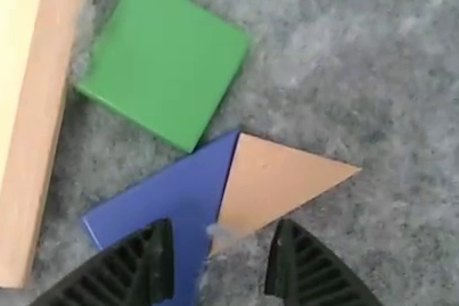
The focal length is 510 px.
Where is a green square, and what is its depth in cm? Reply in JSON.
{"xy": [166, 57], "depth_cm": 13.7}
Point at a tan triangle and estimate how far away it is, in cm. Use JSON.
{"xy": [275, 178], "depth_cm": 13.9}
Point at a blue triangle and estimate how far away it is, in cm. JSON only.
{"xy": [183, 193], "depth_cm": 13.5}
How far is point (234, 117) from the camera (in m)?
0.144
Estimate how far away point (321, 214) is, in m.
0.148
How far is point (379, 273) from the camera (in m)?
0.151
